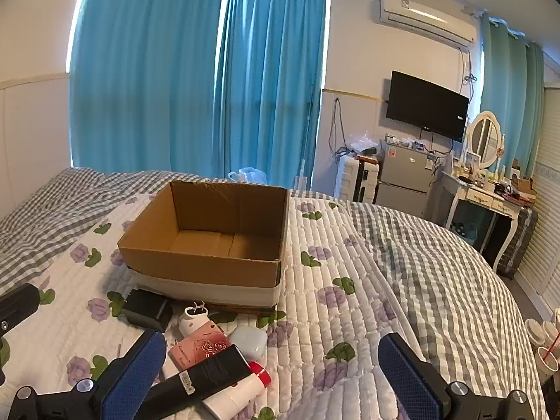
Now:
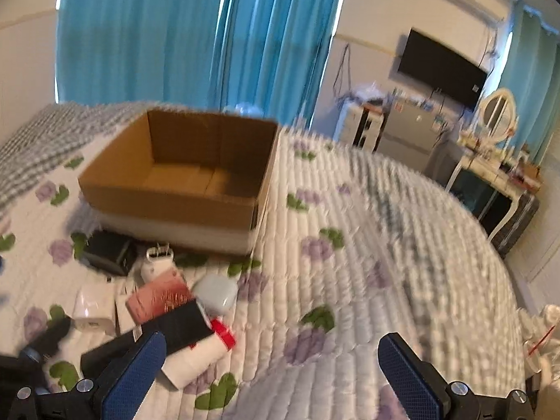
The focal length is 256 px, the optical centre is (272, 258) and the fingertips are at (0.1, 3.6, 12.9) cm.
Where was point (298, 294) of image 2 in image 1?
[320, 336]
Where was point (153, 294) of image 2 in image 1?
[195, 344]
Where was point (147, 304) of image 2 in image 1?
[190, 353]
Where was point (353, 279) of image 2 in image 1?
[366, 317]
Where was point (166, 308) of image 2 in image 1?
[207, 355]
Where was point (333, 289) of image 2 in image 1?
[350, 327]
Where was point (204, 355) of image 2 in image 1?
[244, 393]
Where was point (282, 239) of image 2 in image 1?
[301, 292]
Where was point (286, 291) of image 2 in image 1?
[310, 335]
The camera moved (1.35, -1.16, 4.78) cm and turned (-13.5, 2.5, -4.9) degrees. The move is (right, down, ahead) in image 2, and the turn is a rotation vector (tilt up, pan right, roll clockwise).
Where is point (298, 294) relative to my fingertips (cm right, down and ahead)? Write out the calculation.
Match in image 1: (320, 336)
Lens distortion: too large to triangulate
Estimated depth: about 27.8 cm
Right of the camera = (x - centre x) * depth / focal length = (298 - 272) * 27.8 / 256 = 2.8 cm
Down from the camera = (y - centre y) * depth / focal length = (294 - 258) * 27.8 / 256 = 3.9 cm
From the fingertips = (right, down, depth) - fingertips = (2.8, 3.9, 27.8) - (0.1, 3.6, 12.9) = (2.7, 0.3, 14.9) cm
Would closing now pinch that exact spot? no
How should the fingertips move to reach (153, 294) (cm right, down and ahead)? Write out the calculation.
Match in image 1: (195, 344)
Lens distortion: too large to triangulate
Estimated depth: about 23.9 cm
Right of the camera: about -12.2 cm
Down from the camera: about 3.7 cm
From the fingertips = (right, down, depth) - fingertips = (-12.2, 3.7, 23.9) - (0.1, 3.6, 12.9) = (-12.3, 0.1, 11.0) cm
Would closing now pinch that exact spot? no
